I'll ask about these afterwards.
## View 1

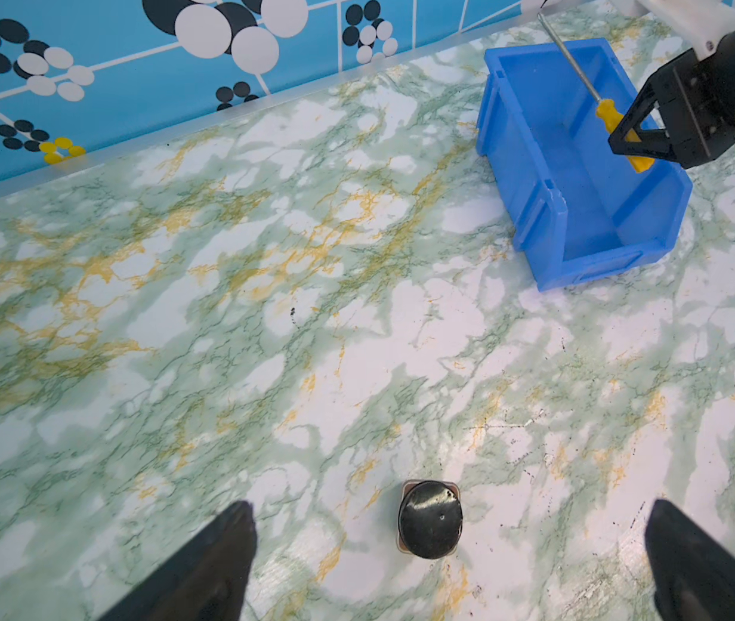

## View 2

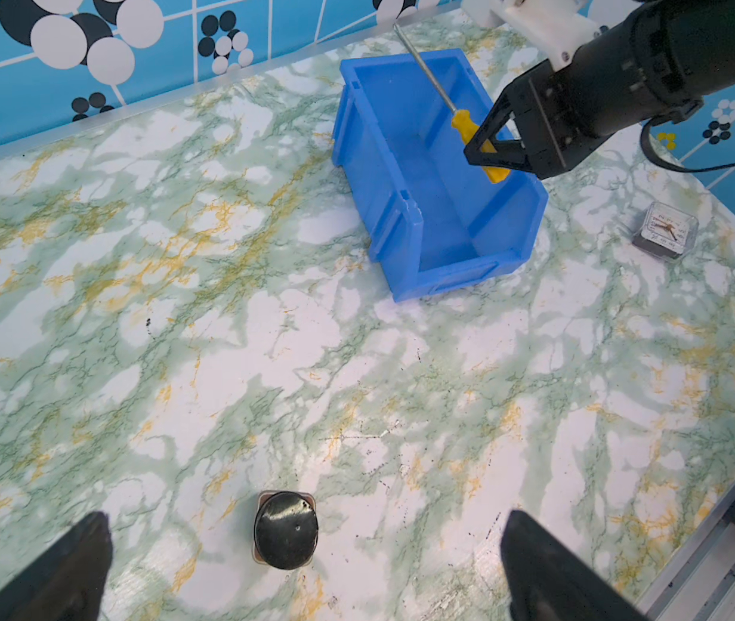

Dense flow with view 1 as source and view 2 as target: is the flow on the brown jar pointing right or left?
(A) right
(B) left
(B) left
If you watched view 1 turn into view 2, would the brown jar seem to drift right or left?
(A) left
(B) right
(A) left
